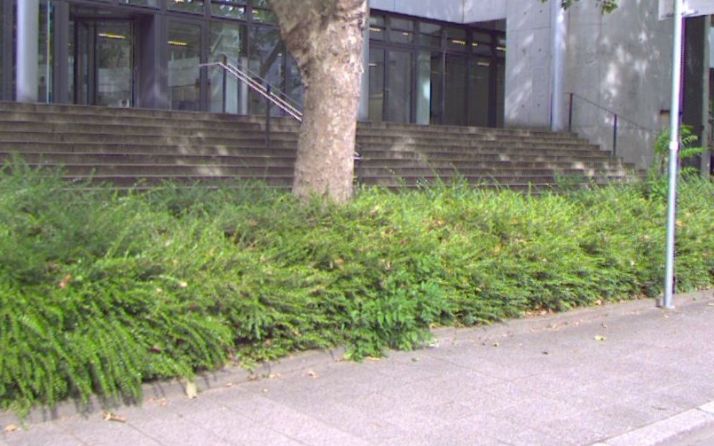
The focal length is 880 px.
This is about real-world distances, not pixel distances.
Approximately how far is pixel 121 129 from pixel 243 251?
8.56 m

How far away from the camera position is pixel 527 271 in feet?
24.6

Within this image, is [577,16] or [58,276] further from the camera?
[577,16]

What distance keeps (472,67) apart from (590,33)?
439cm

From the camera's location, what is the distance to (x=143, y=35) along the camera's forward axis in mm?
19897

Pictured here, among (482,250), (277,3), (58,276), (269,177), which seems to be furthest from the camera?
(269,177)

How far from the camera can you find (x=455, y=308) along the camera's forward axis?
23.0ft

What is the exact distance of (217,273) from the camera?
18.0 ft

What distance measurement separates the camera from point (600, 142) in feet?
77.5

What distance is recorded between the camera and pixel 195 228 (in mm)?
5997

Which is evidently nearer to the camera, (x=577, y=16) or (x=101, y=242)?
(x=101, y=242)

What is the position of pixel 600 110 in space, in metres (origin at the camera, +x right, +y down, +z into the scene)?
(6.52, -2.93, 24.28)

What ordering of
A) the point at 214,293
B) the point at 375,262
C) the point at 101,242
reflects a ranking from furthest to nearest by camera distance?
1. the point at 375,262
2. the point at 214,293
3. the point at 101,242

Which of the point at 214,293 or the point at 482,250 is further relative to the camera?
the point at 482,250

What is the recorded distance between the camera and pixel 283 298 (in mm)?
5595

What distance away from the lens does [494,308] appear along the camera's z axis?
23.4 feet

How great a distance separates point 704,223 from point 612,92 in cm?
1469

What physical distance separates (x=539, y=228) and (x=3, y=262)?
206 inches

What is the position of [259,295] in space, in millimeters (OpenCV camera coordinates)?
(-617, 435, 5512)

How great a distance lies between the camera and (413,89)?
2579 cm

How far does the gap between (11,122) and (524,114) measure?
16377 mm

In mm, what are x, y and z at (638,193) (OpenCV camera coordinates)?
(3527, -364, 11471)

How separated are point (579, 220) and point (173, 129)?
7.78m
